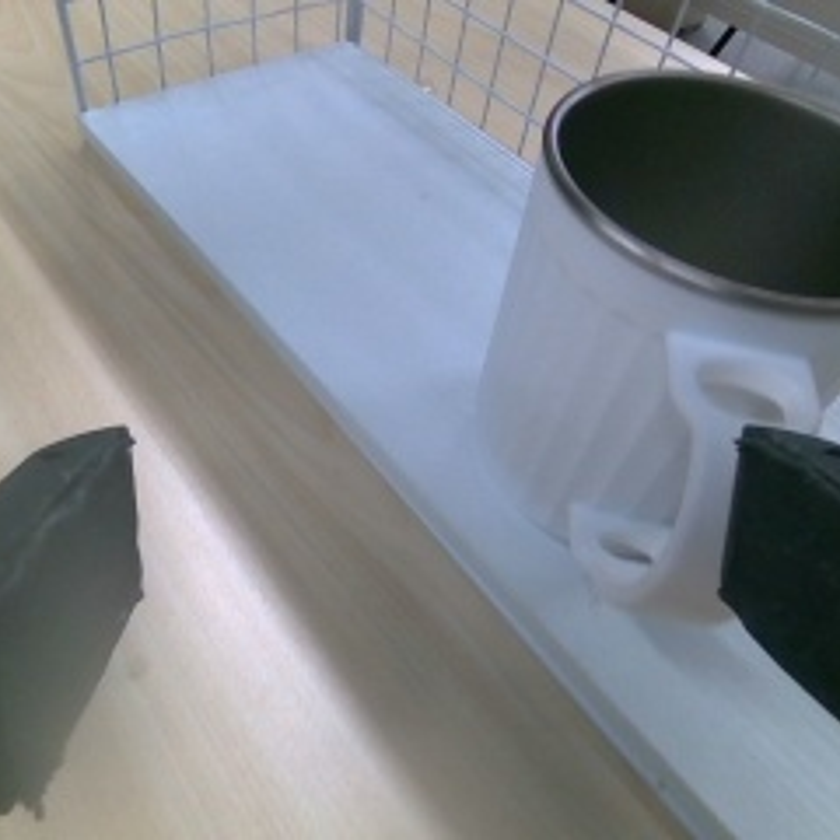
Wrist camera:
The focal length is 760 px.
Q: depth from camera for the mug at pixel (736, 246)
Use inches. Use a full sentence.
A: In this image, the depth of the mug at pixel (736, 246) is roughly 8.2 inches.
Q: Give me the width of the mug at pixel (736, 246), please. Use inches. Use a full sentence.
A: The span of the mug at pixel (736, 246) from edge to edge is 2.8 inches.
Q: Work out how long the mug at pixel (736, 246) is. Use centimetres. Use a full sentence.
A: Based on the photo, the length of the mug at pixel (736, 246) is estimated at 12.5 centimetres.
